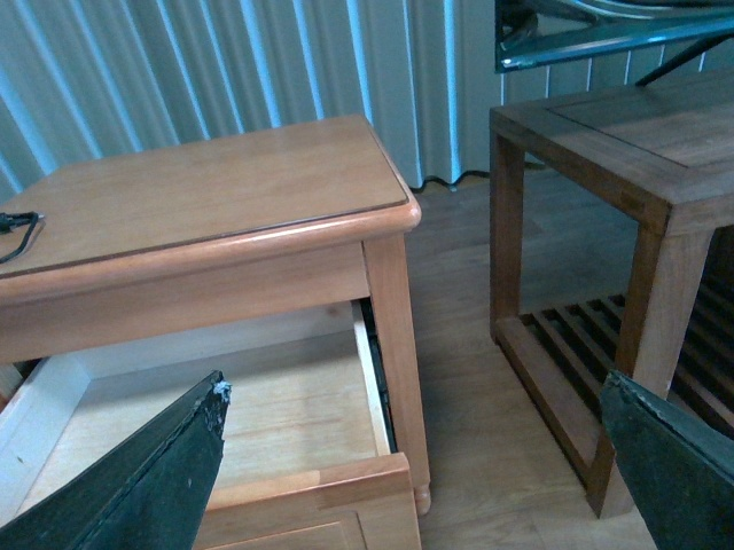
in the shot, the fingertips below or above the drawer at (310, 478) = above
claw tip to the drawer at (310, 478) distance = 21.3 centimeters
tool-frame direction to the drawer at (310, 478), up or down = down
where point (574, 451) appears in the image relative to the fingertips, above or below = below
